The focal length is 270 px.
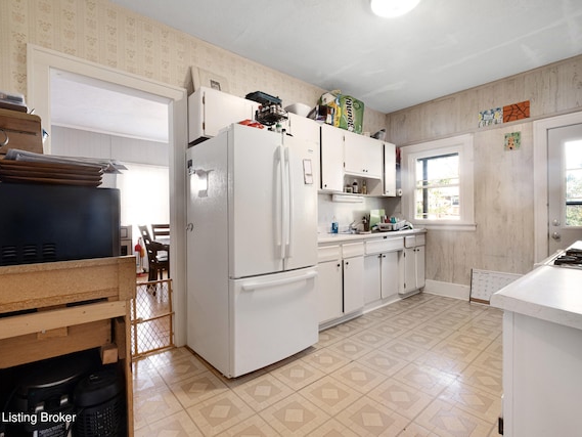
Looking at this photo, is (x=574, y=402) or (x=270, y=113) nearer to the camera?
(x=574, y=402)

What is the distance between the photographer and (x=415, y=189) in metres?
4.09

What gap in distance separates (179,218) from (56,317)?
163 cm

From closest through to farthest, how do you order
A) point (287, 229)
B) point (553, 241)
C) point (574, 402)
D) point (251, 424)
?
point (574, 402)
point (251, 424)
point (287, 229)
point (553, 241)

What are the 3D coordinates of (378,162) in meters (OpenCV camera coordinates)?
(1.20, -0.77, 3.75)

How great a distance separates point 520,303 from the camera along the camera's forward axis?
79cm

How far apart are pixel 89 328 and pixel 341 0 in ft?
8.13

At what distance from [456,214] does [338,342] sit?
8.26 ft

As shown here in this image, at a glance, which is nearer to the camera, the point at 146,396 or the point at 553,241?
the point at 146,396

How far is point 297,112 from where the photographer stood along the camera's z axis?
2.88 m

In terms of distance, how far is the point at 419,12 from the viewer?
215cm

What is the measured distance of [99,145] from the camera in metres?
5.26

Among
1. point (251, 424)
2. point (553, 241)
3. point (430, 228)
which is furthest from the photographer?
point (430, 228)

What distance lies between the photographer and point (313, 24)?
2.27 m

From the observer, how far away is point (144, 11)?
2.11 metres

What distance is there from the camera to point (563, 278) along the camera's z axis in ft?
3.55

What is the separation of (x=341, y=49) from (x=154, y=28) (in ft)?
5.37

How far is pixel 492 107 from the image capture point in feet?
11.1

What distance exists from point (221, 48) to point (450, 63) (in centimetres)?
238

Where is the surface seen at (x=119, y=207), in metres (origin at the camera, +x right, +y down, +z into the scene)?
(-0.58, -0.04, 0.92)

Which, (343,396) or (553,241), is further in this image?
(553,241)

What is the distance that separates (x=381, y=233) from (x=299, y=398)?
6.72 ft

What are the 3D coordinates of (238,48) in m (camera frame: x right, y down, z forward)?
(-0.49, -1.61, 2.59)
